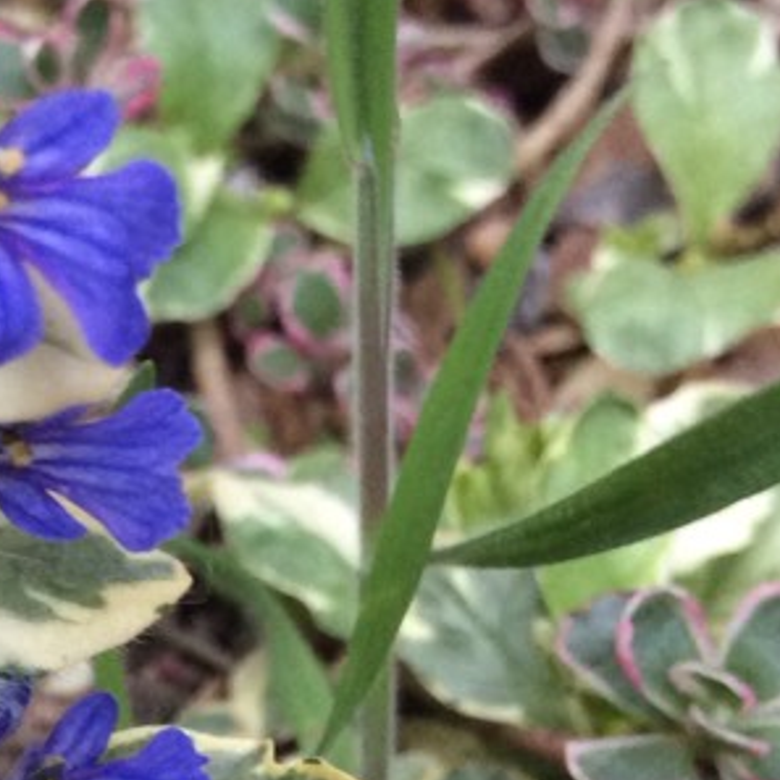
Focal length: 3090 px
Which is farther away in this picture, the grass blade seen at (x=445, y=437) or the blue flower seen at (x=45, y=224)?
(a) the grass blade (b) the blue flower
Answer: a
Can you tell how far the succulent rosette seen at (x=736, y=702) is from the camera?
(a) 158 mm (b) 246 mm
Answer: b
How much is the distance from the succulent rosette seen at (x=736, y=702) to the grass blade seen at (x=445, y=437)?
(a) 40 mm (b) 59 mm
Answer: b
